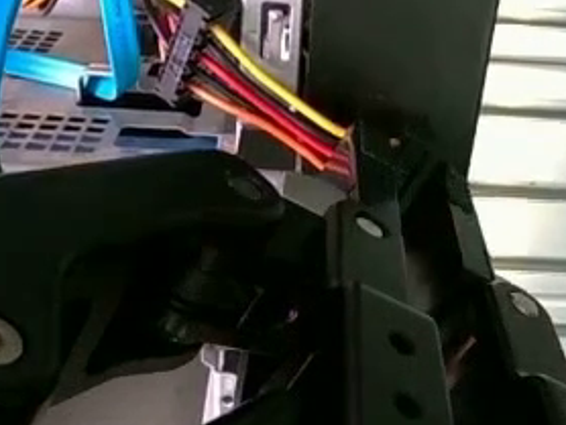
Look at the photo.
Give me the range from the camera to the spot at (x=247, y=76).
158 millimetres
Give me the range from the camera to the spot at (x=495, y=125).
352 millimetres
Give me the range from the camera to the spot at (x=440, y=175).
156 millimetres
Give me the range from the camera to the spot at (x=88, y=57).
267 millimetres
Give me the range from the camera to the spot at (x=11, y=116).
238 millimetres
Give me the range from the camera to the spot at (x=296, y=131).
159 millimetres
